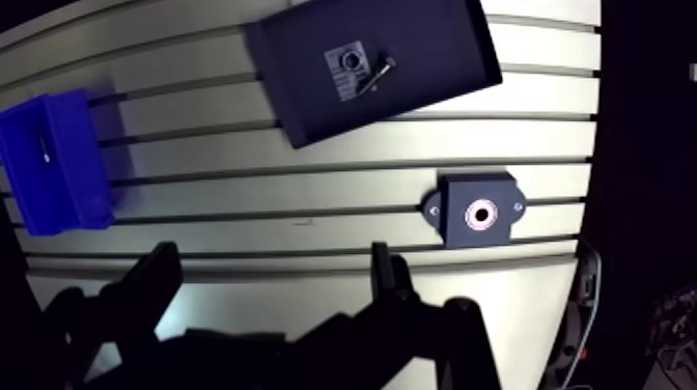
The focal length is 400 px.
Has the point at (669, 244) got more than 110cm of space between it and the camera? True or false?

True

Has the point at (614, 94) got more than 60cm of space between it and the camera? True or false?

True

Has the point at (231, 172) got more than 90cm of space between it and the camera? True or false?

False

Has the point at (291, 53) got more than 80cm of space between it and the camera? True or false?

False

